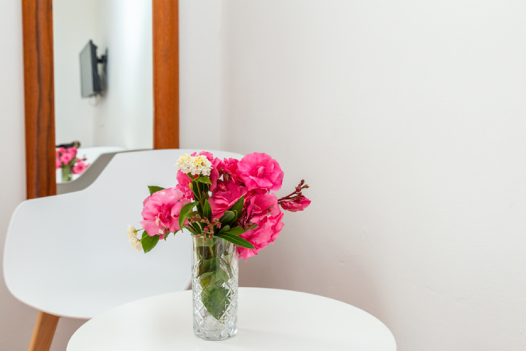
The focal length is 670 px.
Comparing the white round table located at (253, 324) and point (313, 75), the smaller distance from the camera belongs to the white round table located at (253, 324).
As far as I can tell, the bouquet of flowers located at (219, 222) is 0.93 m from the camera.
Of the pair the chair backrest and point (383, 42), the one farther out is the chair backrest.
In this image, the depth of point (35, 16) is roughly 1.50 m.
The glass vase located at (215, 288) sits 0.97 m from the camera.
